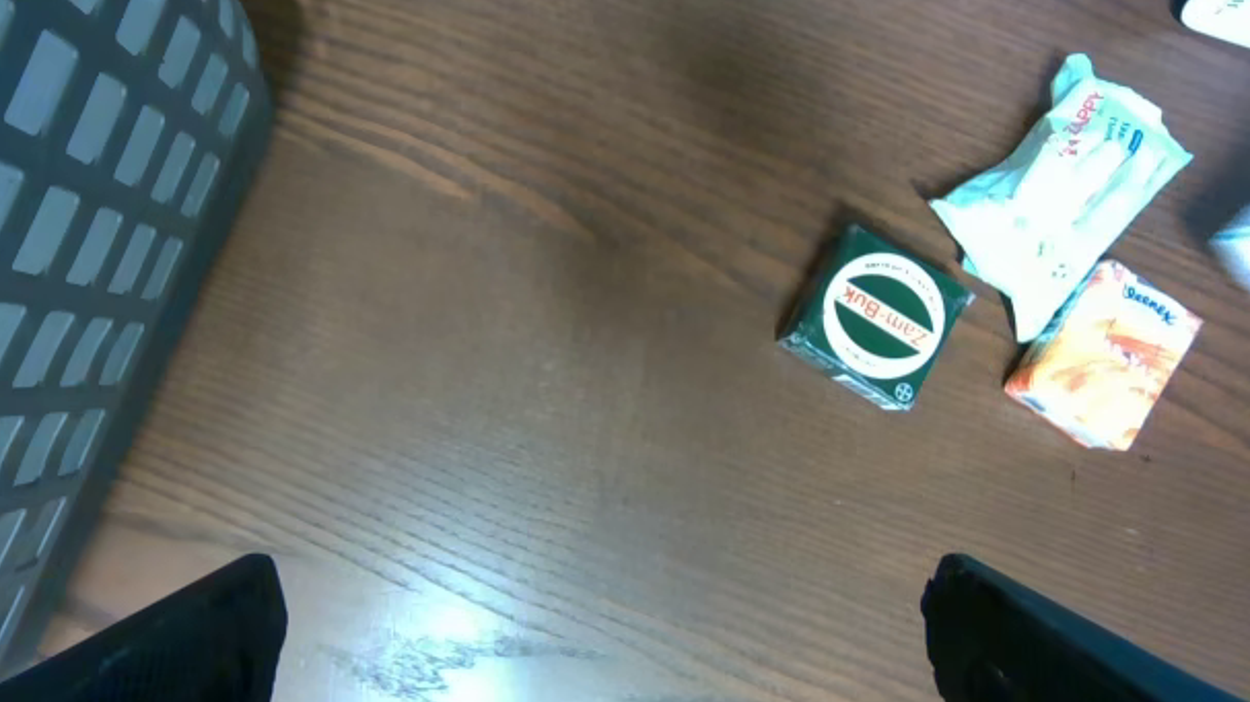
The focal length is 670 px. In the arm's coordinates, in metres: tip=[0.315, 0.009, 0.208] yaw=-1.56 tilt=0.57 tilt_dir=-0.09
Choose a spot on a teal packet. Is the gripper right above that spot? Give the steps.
Teal packet: at (870, 326)
Spot straight below the gripper: (566, 480)
Gap right in the image ≈ 0.133 m
Gap up in the image ≈ 0.070 m
Image right, in the arm's axes = (cos(yaw), sin(yaw)) = (cos(-1.56), sin(-1.56)) = (0.011, -1.000)
Image up, in the arm's axes = (-sin(yaw), cos(yaw)) = (1.000, 0.011)
Move = gap right × image right + gap up × image up = 0.133 × (0.011, -1.000) + 0.070 × (1.000, 0.011) = (0.071, -0.132) m
Target = tip + move = (0.315, 0.009) + (0.071, -0.132) = (0.386, -0.123) m
Distance to move = √(0.071² + (-0.132)²) = 0.150 m
Lined up (within 0.02 m)? 0.150 ≥ 0.02, so no
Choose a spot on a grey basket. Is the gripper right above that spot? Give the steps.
Grey basket: at (106, 108)
Spot straight below the gripper: (566, 480)
Gap right in the image ≈ -0.140 m
Gap up in the image ≈ 0.117 m
Image right, in the arm's axes = (cos(yaw), sin(yaw)) = (cos(-1.56), sin(-1.56)) = (0.011, -1.000)
Image up, in the arm's axes = (-sin(yaw), cos(yaw)) = (1.000, 0.011)
Move = gap right × image right + gap up × image up = -0.140 × (0.011, -1.000) + 0.117 × (1.000, 0.011) = (0.115, 0.141) m
Target = tip + move = (0.315, 0.009) + (0.115, 0.141) = (0.430, 0.150) m
Distance to move = √(0.115² + 0.141²) = 0.182 m
Lined up (within 0.02 m)? 0.182 ≥ 0.02, so no
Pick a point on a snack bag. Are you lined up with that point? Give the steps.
Snack bag: at (1034, 219)
Spot straight below the gripper: (566, 480)
Gap right in the image ≈ 0.210 m
Gap up in the image ≈ 0.121 m
Image right, in the arm's axes = (cos(yaw), sin(yaw)) = (cos(-1.56), sin(-1.56)) = (0.011, -1.000)
Image up, in the arm's axes = (-sin(yaw), cos(yaw)) = (1.000, 0.011)
Move = gap right × image right + gap up × image up = 0.210 × (0.011, -1.000) + 0.121 × (1.000, 0.011) = (0.123, -0.209) m
Target = tip + move = (0.315, 0.009) + (0.123, -0.209) = (0.438, -0.200) m
Distance to move = √(0.123² + (-0.209)²) = 0.243 m
Lined up (within 0.02 m)? 0.243 ≥ 0.02, so no
